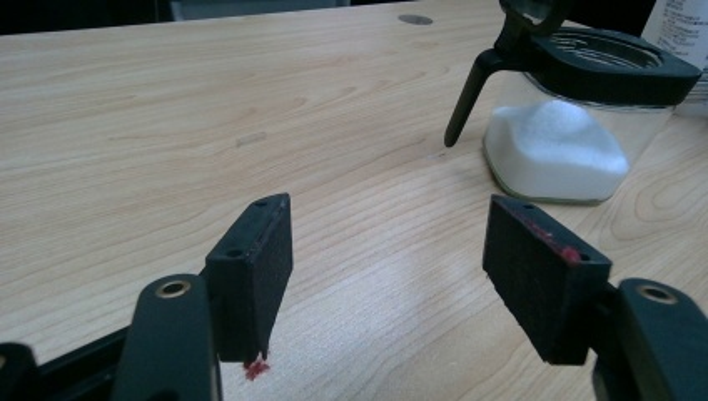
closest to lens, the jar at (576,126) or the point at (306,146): jar at (576,126)
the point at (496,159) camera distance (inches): 9
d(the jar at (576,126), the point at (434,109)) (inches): 5
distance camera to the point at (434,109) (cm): 30
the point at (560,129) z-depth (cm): 20
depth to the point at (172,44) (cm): 36
